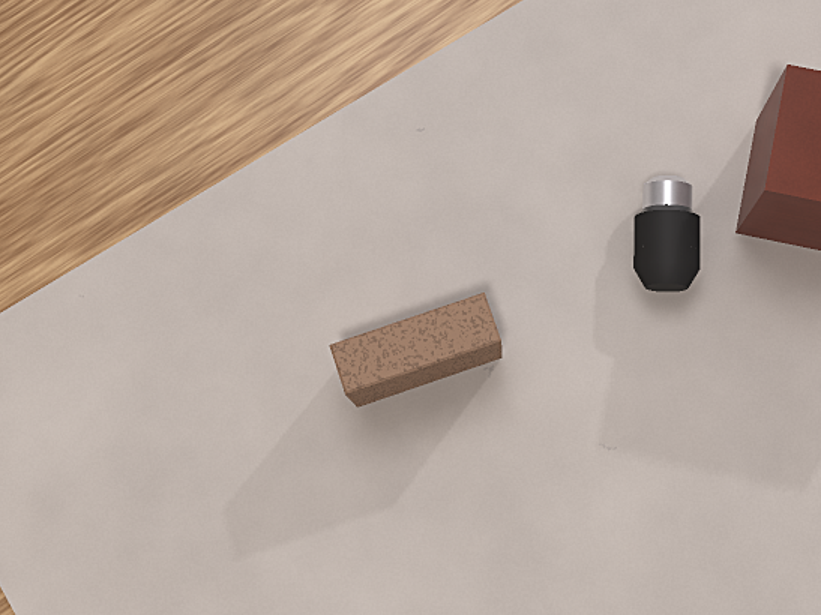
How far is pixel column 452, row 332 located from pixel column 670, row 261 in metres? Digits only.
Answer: 0.081
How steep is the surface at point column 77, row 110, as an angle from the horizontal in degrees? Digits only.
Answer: 0
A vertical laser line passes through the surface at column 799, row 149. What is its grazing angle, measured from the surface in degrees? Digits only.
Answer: 90
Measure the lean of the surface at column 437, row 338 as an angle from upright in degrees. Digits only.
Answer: 90
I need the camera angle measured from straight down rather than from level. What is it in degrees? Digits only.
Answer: 11
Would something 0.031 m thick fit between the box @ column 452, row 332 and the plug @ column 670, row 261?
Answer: Yep.
